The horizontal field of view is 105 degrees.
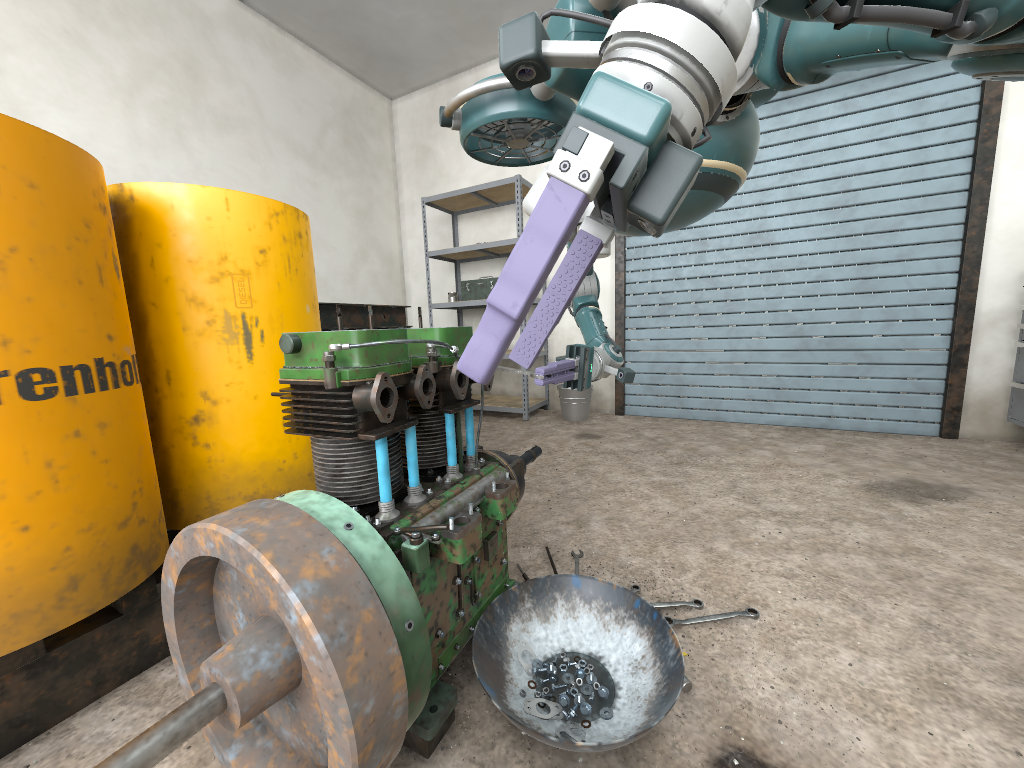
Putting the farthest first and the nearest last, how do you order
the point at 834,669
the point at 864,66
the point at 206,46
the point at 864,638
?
the point at 206,46 > the point at 864,638 > the point at 834,669 > the point at 864,66

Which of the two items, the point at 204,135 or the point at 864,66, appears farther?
the point at 204,135

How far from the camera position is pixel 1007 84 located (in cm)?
200.2

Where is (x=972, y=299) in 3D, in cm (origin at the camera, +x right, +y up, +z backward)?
(249.2, 45.7, -213.4)

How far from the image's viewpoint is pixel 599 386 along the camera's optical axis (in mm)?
3217

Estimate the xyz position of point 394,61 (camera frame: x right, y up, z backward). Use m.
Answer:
(-0.957, 2.626, -3.210)

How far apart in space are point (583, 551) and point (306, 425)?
0.96 metres

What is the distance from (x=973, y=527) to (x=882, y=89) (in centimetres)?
234.6

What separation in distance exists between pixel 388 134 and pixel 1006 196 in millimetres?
4340

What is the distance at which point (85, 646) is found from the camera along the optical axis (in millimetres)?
795

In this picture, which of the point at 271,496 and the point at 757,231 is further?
the point at 757,231

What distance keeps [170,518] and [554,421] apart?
7.610 ft

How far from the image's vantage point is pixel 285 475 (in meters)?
1.14

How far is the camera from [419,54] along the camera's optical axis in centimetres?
313.9

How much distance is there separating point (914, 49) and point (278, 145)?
3.54m

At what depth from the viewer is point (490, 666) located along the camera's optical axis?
791mm

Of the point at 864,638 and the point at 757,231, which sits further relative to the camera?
the point at 757,231

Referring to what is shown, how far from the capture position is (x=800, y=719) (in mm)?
722

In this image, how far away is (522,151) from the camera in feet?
2.74

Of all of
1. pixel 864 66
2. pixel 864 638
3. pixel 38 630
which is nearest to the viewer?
pixel 864 66

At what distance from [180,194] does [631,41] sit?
1.18 metres

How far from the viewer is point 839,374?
2461 millimetres

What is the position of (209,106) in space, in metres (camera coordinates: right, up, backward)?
(-1.877, 1.722, -2.446)
